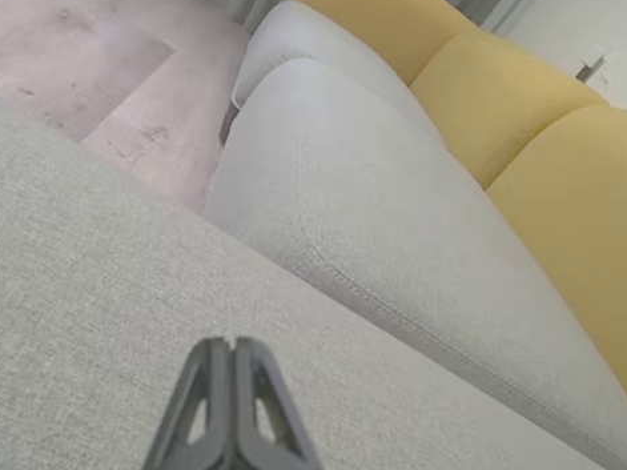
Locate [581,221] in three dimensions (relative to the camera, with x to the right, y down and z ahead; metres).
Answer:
(0.501, -0.021, 1.315)

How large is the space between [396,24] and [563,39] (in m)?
0.627

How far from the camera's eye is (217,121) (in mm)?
1943

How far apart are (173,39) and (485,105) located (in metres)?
1.125

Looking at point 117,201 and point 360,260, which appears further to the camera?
point 360,260

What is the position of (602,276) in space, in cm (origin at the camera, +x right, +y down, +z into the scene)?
(48.0, 7.2, 115.9)

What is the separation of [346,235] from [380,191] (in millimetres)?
173

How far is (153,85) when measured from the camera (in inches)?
72.03

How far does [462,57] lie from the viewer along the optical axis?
2.476 metres

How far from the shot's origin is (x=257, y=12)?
3564 millimetres

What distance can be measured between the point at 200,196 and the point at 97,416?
1.229m

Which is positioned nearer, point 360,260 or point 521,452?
point 521,452

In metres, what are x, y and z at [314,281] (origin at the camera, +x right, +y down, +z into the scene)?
(0.000, 0.044, 0.615)

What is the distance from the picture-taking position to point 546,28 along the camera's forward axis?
2875 millimetres

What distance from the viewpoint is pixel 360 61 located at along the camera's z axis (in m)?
2.020

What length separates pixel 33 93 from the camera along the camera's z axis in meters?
1.292

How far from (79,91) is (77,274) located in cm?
131.8

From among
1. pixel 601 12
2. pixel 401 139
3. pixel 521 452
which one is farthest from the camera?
pixel 601 12

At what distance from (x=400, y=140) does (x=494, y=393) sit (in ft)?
1.977

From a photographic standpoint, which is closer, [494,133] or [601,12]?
[494,133]

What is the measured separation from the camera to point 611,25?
2.420 m

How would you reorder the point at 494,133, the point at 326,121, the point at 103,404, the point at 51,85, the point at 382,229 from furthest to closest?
the point at 494,133 > the point at 51,85 > the point at 326,121 > the point at 382,229 > the point at 103,404

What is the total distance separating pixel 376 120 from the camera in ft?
4.062
